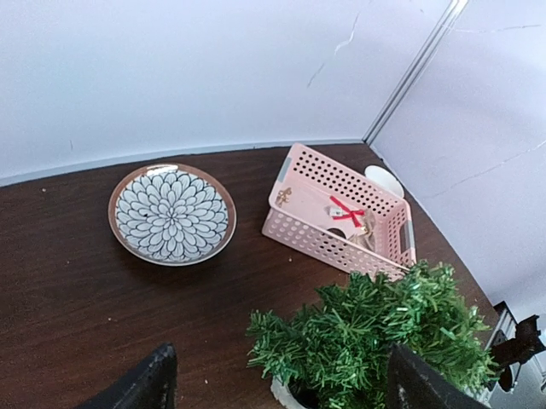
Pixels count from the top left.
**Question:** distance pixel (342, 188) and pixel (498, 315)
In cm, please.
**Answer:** The straight-line distance between pixel (342, 188) and pixel (498, 315) is 61.3 cm.

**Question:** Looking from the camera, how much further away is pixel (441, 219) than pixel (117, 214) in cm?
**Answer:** The distance from the camera to pixel (441, 219) exceeds that to pixel (117, 214) by 41.9 cm.

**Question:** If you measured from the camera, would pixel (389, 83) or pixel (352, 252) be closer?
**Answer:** Depth-wise, of pixel (389, 83) and pixel (352, 252), the nearer is pixel (352, 252).

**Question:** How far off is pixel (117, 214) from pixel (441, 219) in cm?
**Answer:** Straight-line distance, pixel (441, 219) to pixel (117, 214): 86.7 cm.

